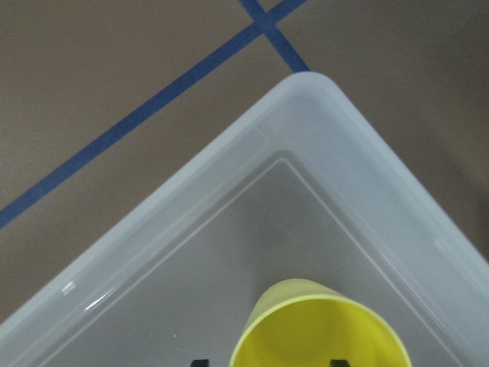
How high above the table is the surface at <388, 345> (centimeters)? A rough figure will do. around 5 cm
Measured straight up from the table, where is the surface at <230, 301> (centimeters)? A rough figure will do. around 0 cm
